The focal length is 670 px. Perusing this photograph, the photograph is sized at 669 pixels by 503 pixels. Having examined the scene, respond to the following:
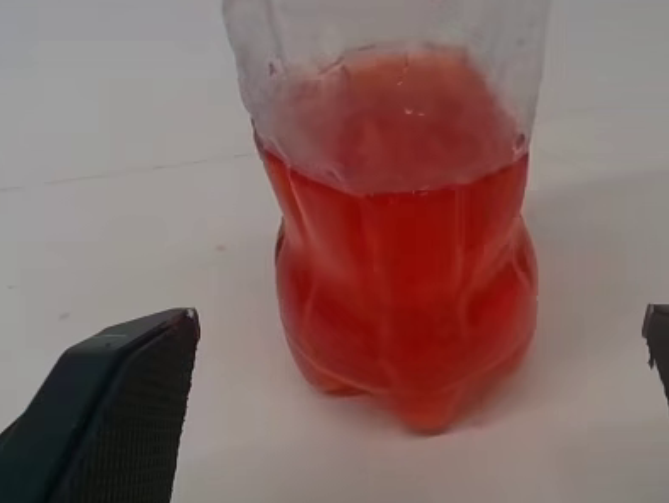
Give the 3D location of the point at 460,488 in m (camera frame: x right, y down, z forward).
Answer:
(0.027, 0.051, 0.142)

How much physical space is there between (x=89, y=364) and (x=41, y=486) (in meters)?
0.02

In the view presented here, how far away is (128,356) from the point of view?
0.08m

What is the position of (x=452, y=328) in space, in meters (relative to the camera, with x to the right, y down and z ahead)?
(0.025, 0.016, 0.138)

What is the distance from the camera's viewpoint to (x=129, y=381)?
0.248ft

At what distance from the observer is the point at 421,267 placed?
0.13 m

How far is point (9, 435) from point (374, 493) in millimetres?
94

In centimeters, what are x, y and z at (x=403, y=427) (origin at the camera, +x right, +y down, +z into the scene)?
(1.6, 4.2, 15.7)

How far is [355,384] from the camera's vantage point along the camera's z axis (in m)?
0.15

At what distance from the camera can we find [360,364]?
0.470 feet

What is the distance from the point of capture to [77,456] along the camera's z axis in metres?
0.06

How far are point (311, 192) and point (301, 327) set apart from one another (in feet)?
0.12

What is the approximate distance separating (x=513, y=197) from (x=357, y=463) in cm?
6.8

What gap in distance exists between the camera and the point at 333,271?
136 millimetres

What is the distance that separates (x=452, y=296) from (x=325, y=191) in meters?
0.03

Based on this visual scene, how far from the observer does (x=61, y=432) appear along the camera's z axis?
0.07 metres

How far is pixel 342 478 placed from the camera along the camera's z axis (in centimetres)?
14.7
